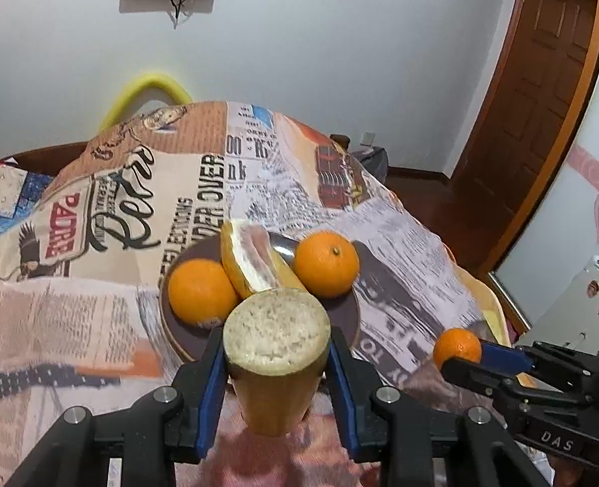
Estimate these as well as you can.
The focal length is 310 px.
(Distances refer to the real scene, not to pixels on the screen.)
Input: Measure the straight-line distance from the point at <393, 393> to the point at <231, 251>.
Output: The distance is about 20.8cm.
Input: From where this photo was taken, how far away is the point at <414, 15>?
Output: Roughly 135.9cm from the viewpoint.
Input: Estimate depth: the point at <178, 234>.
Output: Depth: 36.2cm.
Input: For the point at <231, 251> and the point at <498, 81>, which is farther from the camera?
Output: The point at <498, 81>, by depth.
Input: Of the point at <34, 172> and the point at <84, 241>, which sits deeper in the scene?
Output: The point at <34, 172>.
